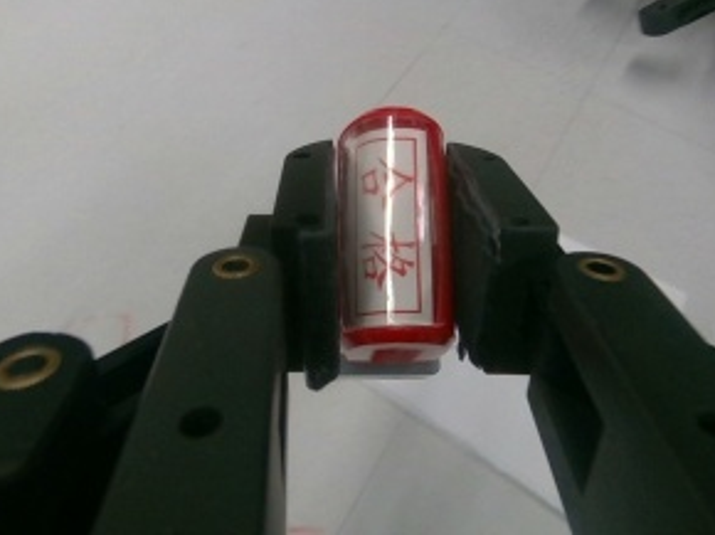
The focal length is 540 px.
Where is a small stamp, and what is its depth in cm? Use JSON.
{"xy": [395, 240], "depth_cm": 10.2}
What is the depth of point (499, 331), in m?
0.09
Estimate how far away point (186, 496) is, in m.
0.05
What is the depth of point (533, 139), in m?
0.28
